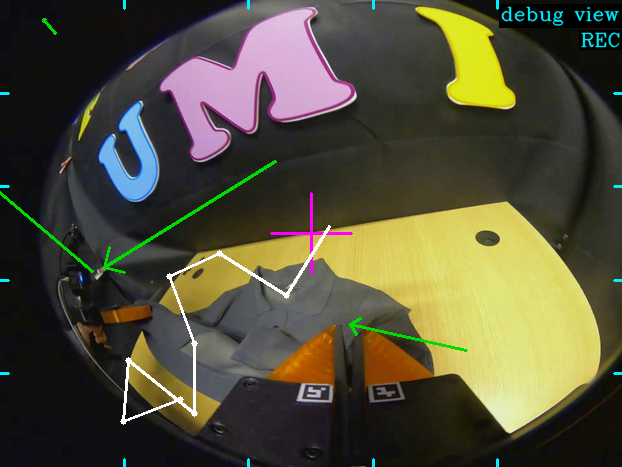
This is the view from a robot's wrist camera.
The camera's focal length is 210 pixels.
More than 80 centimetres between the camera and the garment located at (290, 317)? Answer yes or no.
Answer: no
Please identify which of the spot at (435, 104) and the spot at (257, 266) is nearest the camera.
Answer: Between the spot at (435, 104) and the spot at (257, 266), the one more in the foreground is the spot at (435, 104).
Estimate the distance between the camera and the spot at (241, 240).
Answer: Looking through the camera, the spot at (241, 240) is about 59.9 centimetres away.
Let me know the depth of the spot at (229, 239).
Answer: Seen from the camera, the spot at (229, 239) lies at a depth of 59.7 centimetres.
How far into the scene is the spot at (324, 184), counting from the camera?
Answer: The range from the camera to the spot at (324, 184) is 41.8 centimetres.
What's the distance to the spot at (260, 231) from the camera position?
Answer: The depth of the spot at (260, 231) is 57.2 centimetres.
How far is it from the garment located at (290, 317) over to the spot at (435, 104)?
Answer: The distance from the garment located at (290, 317) to the spot at (435, 104) is 49.0 centimetres.
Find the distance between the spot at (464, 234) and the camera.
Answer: Seen from the camera, the spot at (464, 234) lies at a depth of 35.0 centimetres.
